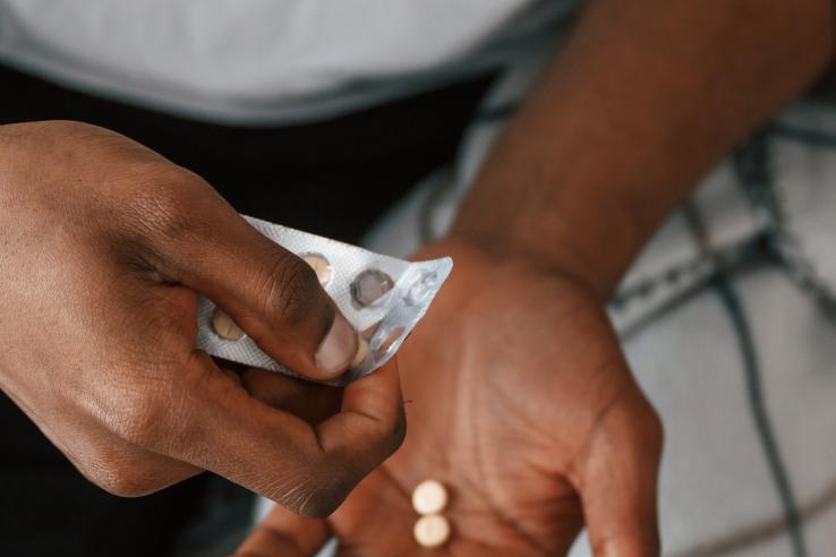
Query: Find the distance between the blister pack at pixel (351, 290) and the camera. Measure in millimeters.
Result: 426
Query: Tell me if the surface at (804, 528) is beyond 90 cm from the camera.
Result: No.
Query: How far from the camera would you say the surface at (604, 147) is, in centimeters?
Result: 56.2
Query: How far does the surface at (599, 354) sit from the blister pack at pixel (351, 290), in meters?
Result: 0.096
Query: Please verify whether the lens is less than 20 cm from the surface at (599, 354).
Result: No.
